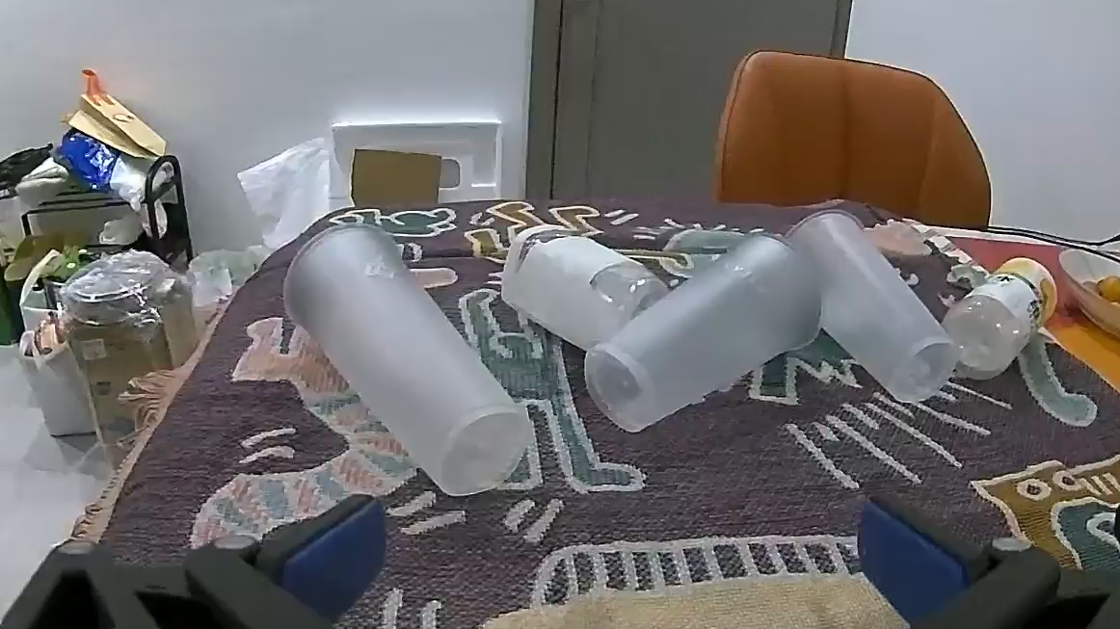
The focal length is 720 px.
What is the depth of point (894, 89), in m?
1.023
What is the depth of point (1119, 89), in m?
0.949
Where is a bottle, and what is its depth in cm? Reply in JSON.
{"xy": [1009, 305], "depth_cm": 46.9}
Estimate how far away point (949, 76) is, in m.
1.420
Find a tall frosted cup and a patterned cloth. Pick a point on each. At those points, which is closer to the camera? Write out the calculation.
Tall frosted cup: pixel (351, 292), depth ≈ 38.7 cm
Patterned cloth: pixel (678, 558), depth ≈ 32.5 cm
Comparison: 32.5 < 38.7
Closer to the camera: patterned cloth
